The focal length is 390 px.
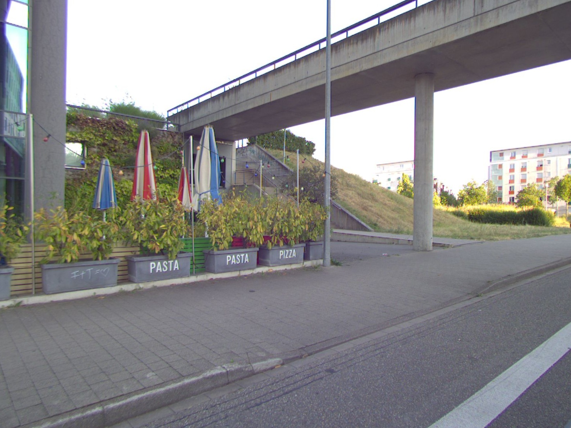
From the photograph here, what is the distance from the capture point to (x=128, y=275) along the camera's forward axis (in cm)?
674

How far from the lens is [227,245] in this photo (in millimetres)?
8017

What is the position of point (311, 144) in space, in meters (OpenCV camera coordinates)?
(2.20, -5.50, 31.71)

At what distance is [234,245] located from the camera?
26.6 feet

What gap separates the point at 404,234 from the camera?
1740 cm

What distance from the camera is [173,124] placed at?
891 inches

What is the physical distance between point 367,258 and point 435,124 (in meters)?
5.34

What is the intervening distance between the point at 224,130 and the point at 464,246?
13.9m

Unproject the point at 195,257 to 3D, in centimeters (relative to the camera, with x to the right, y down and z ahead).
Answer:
(-175, 82, 756)

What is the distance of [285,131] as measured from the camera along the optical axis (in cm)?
2932

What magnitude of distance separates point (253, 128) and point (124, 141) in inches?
261

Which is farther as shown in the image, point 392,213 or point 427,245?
point 392,213

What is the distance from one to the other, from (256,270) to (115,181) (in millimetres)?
13820

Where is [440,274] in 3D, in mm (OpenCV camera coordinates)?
(3189, 1188, 7914)

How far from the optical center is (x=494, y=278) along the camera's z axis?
290 inches

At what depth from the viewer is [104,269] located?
601 centimetres

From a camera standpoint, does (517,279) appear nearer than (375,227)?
Yes

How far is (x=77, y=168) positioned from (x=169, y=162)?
4.47 m

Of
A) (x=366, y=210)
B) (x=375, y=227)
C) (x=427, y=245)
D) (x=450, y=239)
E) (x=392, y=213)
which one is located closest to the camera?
(x=427, y=245)

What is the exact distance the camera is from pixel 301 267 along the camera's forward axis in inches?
335

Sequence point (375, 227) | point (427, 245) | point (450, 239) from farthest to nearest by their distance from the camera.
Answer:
point (375, 227) → point (450, 239) → point (427, 245)

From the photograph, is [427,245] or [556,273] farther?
[427,245]

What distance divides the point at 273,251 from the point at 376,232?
429 inches
